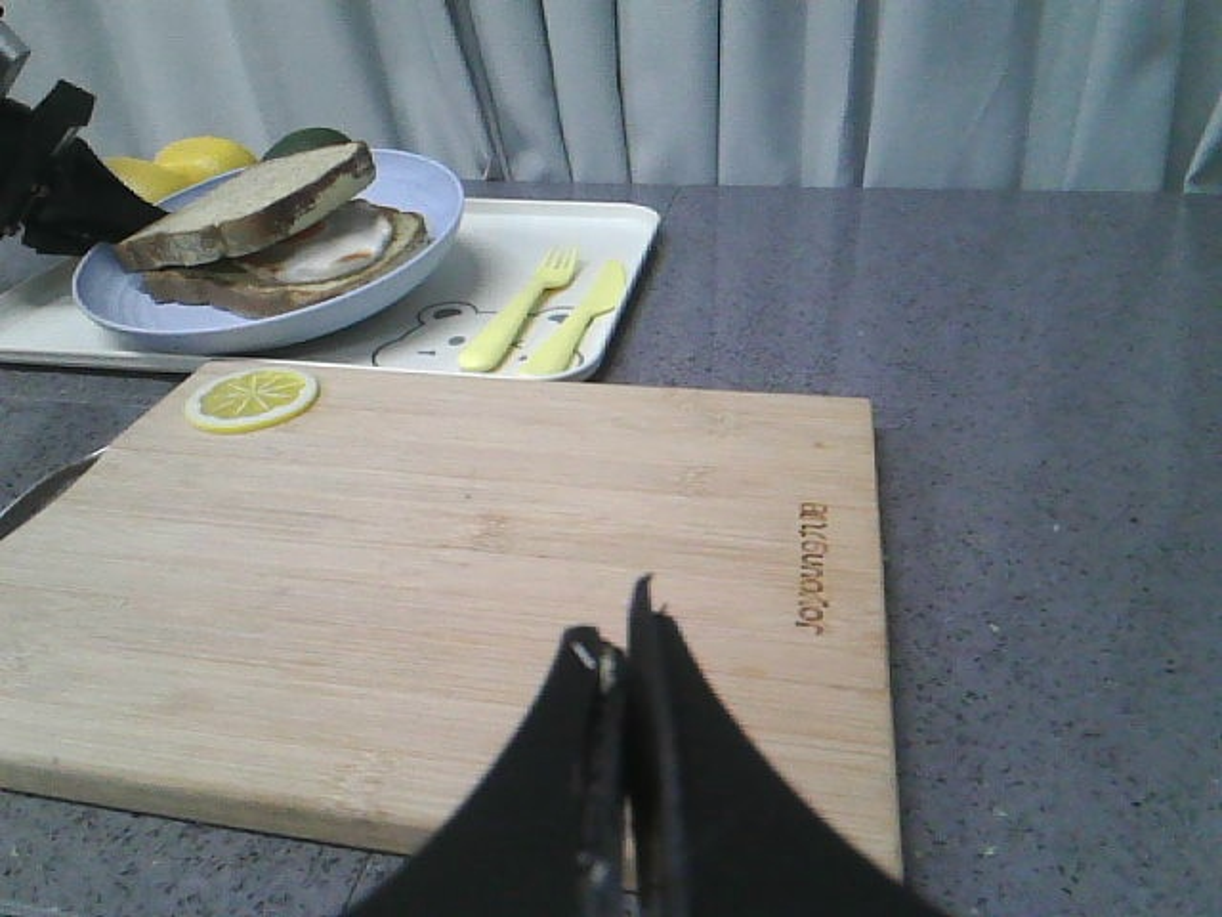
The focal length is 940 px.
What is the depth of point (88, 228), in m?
0.538
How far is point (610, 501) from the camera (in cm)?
36.6
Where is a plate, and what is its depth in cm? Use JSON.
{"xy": [413, 182], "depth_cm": 61.2}
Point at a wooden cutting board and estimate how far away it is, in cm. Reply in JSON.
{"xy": [287, 629], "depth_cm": 31.3}
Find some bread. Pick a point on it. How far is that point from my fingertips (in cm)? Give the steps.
Where the fingertips would meet: at (629, 694), depth ≈ 11.7 cm
Bread: at (273, 199), depth ≈ 50.9 cm
Ahead = object depth − fingertip depth = 50.9 − 11.7 = 39.2 cm
Right of the fingertips ≈ -18.1 cm
Down from the fingertips ≈ -15.9 cm
Straight-line distance = √(ahead² + right² + down²) = √(39.2² + (-18.1)² + (-15.9)²) = 46.0 cm
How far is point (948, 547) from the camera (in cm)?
36.0
